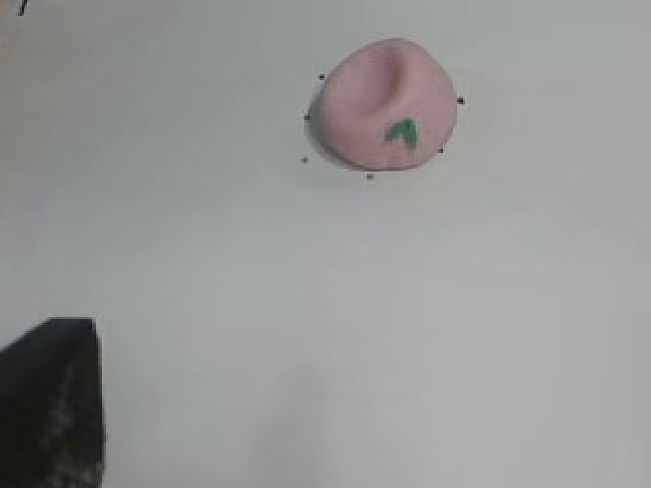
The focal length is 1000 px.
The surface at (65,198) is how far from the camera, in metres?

Close to 0.474 m.

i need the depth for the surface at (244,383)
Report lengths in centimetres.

Roughly 40.5 cm from the viewpoint.

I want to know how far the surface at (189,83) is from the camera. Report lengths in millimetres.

The depth is 518 mm.

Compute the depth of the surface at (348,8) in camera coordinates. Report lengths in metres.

That's 0.546 m.

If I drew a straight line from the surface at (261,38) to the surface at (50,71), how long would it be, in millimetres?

Approximately 109 mm.

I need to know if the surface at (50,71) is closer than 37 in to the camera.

yes

